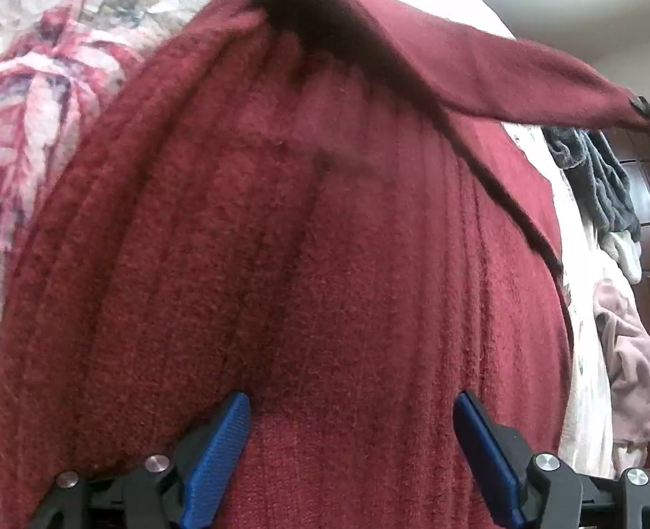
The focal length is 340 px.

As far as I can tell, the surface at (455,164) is 0.222 m from the camera.
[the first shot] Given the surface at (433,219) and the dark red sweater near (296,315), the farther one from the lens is the surface at (433,219).
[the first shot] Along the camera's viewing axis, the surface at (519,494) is 0.054 m out.
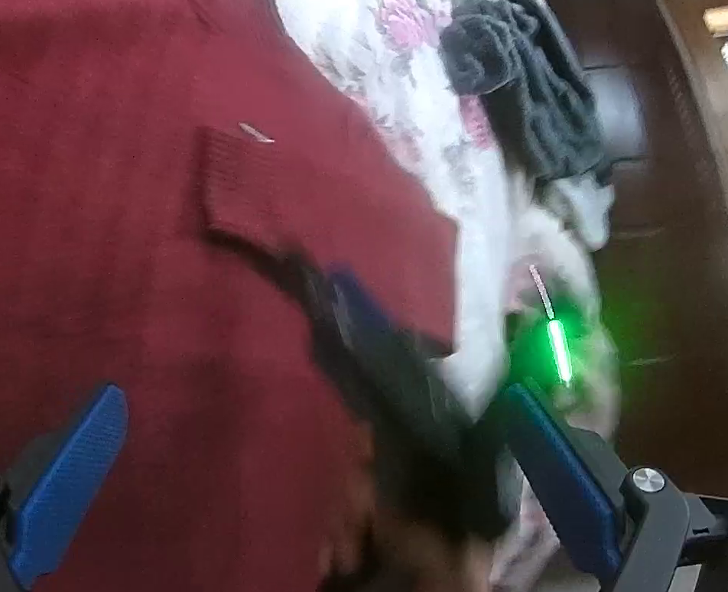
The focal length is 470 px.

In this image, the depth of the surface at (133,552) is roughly 0.206 m.
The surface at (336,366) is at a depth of 0.209 m.
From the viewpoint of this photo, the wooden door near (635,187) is 1.140 m away.
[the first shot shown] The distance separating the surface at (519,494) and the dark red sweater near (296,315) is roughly 0.082 m.
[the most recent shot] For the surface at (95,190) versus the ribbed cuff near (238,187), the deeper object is the ribbed cuff near (238,187).
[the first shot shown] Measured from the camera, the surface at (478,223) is 0.220 m away.
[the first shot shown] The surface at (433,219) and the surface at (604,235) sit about 0.949 m from each other.
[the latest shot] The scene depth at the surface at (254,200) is 0.317 m.
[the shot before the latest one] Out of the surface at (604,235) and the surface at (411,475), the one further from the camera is the surface at (604,235).
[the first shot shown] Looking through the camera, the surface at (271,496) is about 0.084 m away.
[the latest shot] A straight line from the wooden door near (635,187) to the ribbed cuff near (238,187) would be 1.213 m long.
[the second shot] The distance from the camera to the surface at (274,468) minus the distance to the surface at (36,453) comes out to 0.224 m.
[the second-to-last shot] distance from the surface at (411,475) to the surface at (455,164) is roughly 0.197 m
